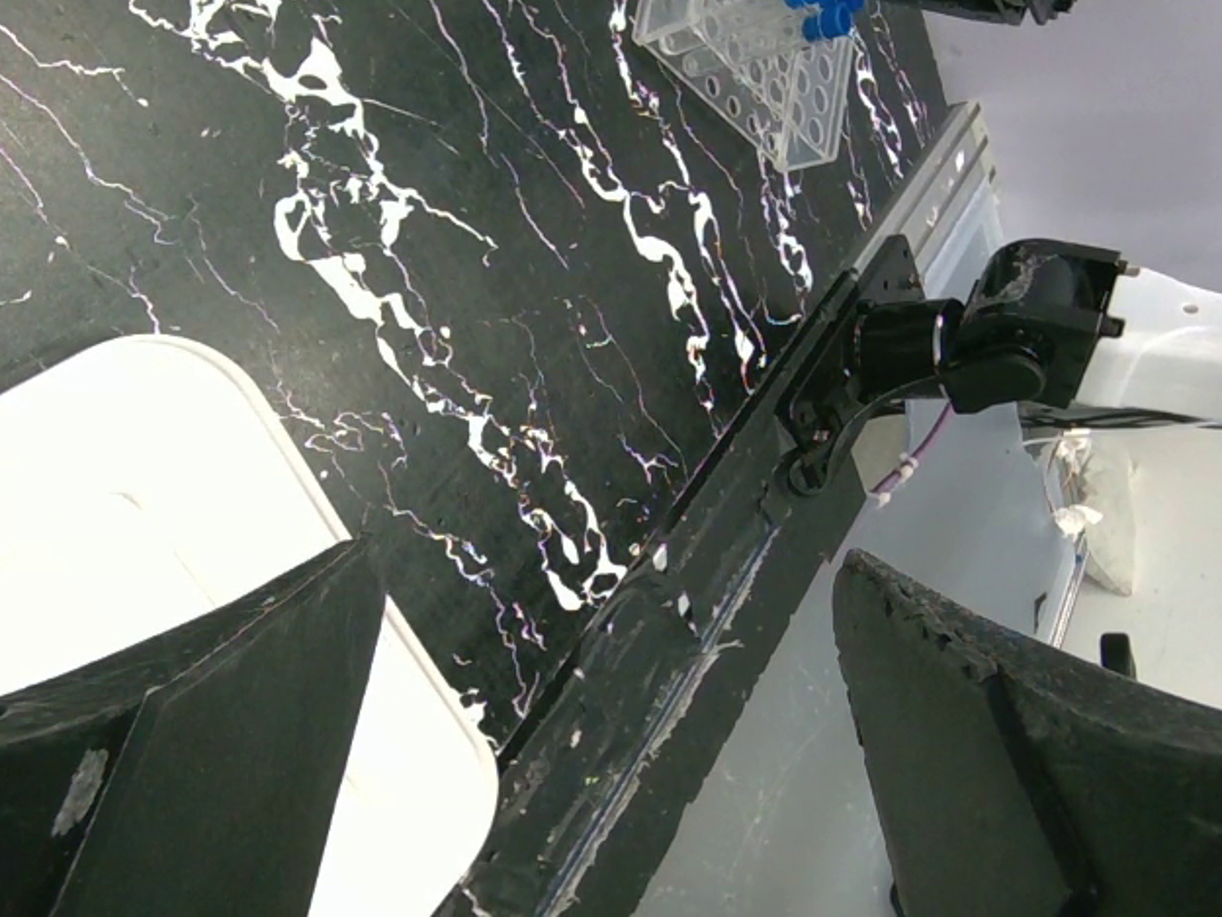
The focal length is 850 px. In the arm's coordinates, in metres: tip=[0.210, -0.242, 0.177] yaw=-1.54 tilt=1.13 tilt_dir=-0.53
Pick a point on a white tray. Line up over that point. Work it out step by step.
White tray: pixel (108, 501)
Spot straight below the gripper: (223, 513)
Gap right in the image: about -0.031 m
Gap up in the image: about 0.005 m
Image right, in the arm's axes = (cos(yaw), sin(yaw)) = (cos(-1.54), sin(-1.54)) = (0.031, -1.000)
Image up, in the arm's axes = (-sin(yaw), cos(yaw)) = (1.000, 0.031)
Move = gap right * image right + gap up * image up = -0.031 * (0.031, -1.000) + 0.005 * (1.000, 0.031) = (0.004, 0.031) m
Goal = tip + move = (0.210, -0.242) + (0.004, 0.031) = (0.214, -0.211) m
Distance to move = sqrt(0.004^2 + 0.031^2) = 0.031 m
Lined up to begin with (within 0.02 m)? 0.031 >= 0.02, so no
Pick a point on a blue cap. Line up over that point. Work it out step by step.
Blue cap: pixel (828, 26)
Spot straight below the gripper: (223, 513)
Gap right in the image: about 0.220 m
Gap up in the image: about 0.201 m
Image right, in the arm's axes = (cos(yaw), sin(yaw)) = (cos(-1.54), sin(-1.54)) = (0.031, -1.000)
Image up, in the arm's axes = (-sin(yaw), cos(yaw)) = (1.000, 0.031)
Move = gap right * image right + gap up * image up = 0.220 * (0.031, -1.000) + 0.201 * (1.000, 0.031) = (0.208, -0.214) m
Goal = tip + move = (0.210, -0.242) + (0.208, -0.214) = (0.418, -0.456) m
Distance to move = sqrt(0.208^2 + (-0.214)^2) = 0.298 m
Lined up to begin with (within 0.02 m)? 0.298 >= 0.02, so no
